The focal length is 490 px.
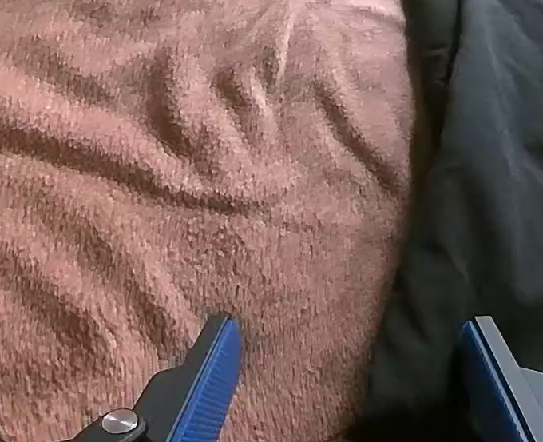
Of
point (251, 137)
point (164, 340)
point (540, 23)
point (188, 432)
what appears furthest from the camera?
point (540, 23)

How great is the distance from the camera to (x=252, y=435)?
108 mm

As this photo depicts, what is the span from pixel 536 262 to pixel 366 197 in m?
0.06

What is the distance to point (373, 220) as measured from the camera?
148mm

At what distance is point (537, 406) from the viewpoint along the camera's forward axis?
0.251ft

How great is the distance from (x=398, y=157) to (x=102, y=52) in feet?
0.34

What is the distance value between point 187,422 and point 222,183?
0.07 metres

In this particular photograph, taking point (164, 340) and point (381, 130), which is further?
point (381, 130)

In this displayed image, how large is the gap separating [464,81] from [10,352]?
6.46 inches

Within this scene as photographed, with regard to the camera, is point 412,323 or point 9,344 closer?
point 9,344

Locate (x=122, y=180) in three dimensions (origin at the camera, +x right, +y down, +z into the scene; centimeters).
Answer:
(-3.9, -1.0, 12.4)

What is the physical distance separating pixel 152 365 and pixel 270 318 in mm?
32

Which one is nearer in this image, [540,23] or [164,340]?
[164,340]

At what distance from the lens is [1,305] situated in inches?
3.89

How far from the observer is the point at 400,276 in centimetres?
13.3

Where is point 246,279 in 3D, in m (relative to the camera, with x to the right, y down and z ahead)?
(-0.007, 0.015, 0.125)

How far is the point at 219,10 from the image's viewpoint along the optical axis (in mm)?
162

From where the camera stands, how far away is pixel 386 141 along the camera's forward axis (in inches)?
6.52

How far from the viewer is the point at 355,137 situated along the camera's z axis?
0.527ft

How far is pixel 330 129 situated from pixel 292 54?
3.2 centimetres

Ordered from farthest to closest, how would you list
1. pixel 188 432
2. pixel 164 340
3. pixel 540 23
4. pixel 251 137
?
pixel 540 23
pixel 251 137
pixel 164 340
pixel 188 432

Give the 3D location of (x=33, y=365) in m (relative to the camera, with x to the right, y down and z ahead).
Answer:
(-0.053, 0.032, 0.097)

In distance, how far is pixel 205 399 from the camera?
92 mm
